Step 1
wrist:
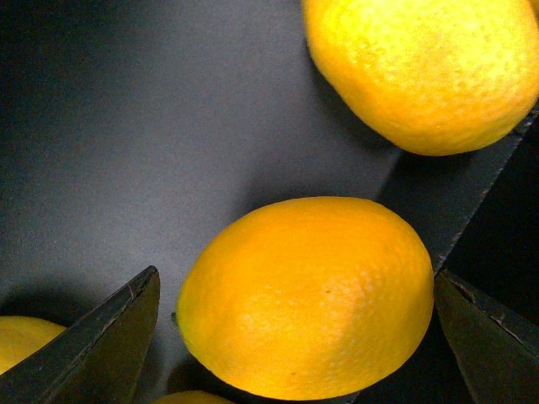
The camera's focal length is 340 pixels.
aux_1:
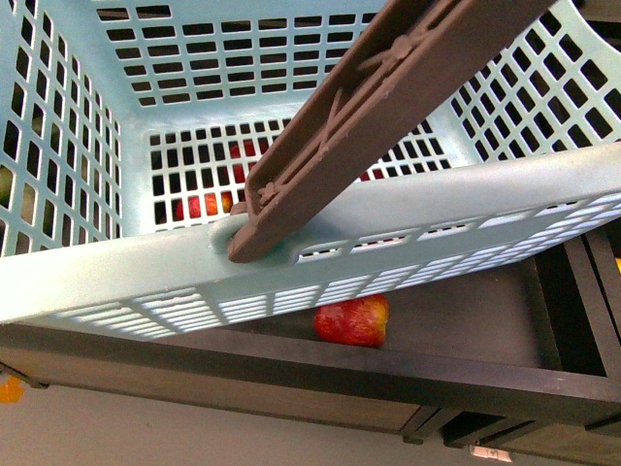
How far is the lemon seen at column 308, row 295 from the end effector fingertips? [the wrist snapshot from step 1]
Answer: 0.5 in.
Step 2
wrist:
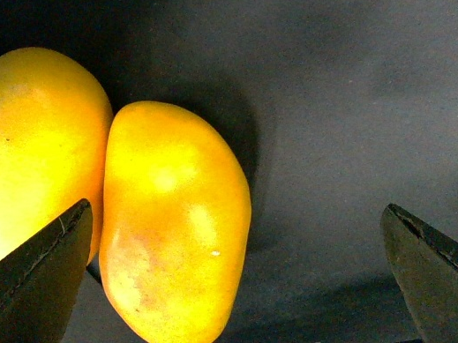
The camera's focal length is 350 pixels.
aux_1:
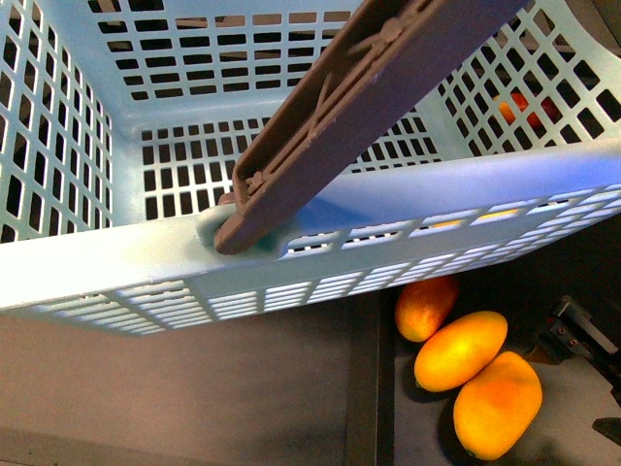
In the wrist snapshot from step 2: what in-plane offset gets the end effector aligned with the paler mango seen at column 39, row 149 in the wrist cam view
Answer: Left: 2.7 in, then up: 0.1 in.
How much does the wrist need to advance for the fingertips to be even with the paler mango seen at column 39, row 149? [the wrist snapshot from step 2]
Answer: 1.1 in.
